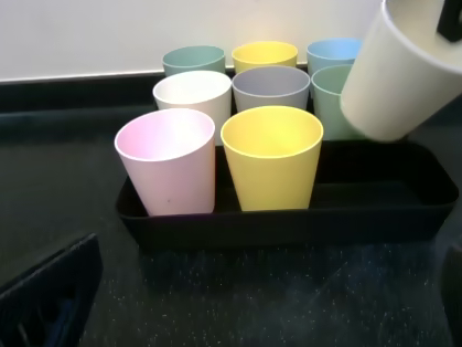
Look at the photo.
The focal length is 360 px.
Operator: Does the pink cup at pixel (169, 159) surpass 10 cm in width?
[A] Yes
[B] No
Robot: B
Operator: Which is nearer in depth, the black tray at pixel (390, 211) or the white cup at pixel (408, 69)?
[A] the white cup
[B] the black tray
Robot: A
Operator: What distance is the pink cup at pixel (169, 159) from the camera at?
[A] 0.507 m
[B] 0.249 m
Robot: B
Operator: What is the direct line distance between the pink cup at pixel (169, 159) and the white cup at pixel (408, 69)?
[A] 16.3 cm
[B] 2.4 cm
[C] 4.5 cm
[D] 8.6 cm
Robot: A
